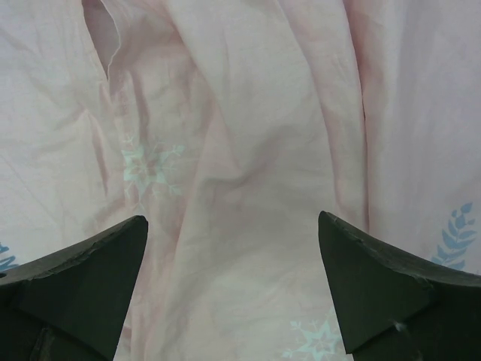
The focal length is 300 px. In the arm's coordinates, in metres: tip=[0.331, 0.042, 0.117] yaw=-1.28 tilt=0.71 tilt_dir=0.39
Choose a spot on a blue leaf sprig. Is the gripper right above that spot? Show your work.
Blue leaf sprig: pixel (458, 237)
Where the gripper would land: (243, 191)
Error right in the picture ≈ 0.170 m
Error up in the picture ≈ -0.039 m
Picture right, in the arm's axes = (cos(yaw), sin(yaw)) = (cos(-1.28), sin(-1.28)) = (0.287, -0.958)
Picture up, in the arm's axes = (-sin(yaw), cos(yaw)) = (0.958, 0.287)
Move = error right · picture right + error up · picture up = 0.170 · (0.287, -0.958) + (-0.039) · (0.958, 0.287) = (0.011, -0.174) m
Target = tip + move = (0.331, 0.042) + (0.011, -0.174) = (0.342, -0.132) m
Length of the move = √(0.011² + (-0.174)²) = 0.174 m
Lined up (within 0.02 m)? 0.174 ≥ 0.02, so no
